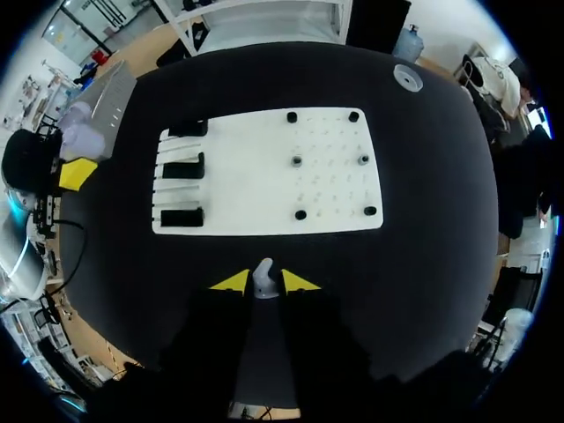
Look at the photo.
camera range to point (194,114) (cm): 24
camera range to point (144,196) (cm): 24
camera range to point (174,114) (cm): 25
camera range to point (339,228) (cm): 20
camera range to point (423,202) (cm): 19
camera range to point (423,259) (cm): 18
